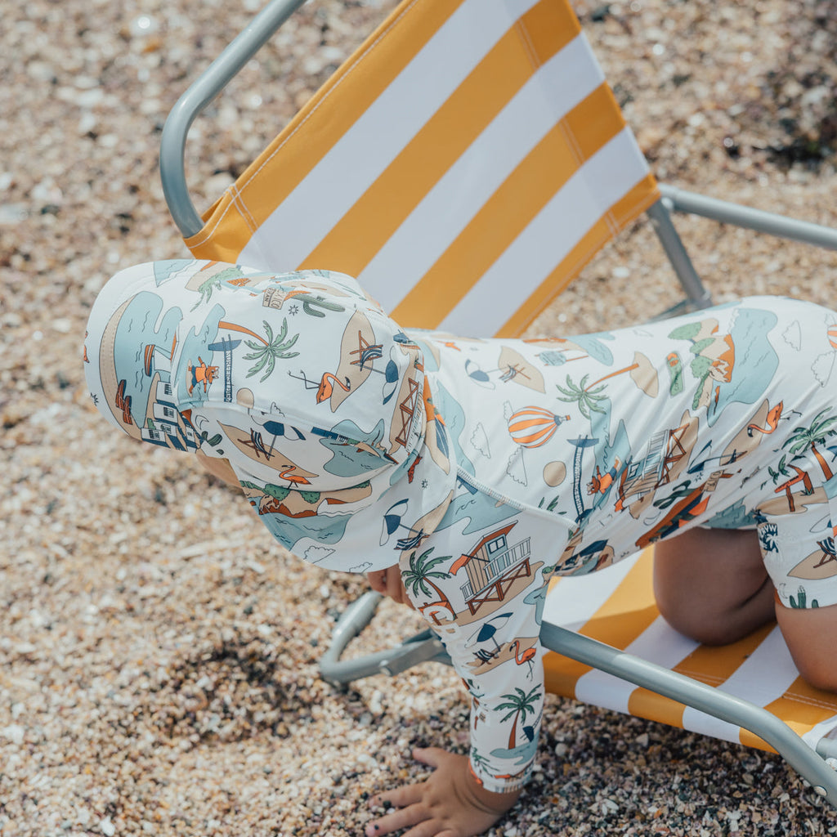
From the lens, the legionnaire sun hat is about 90 centimeters away.
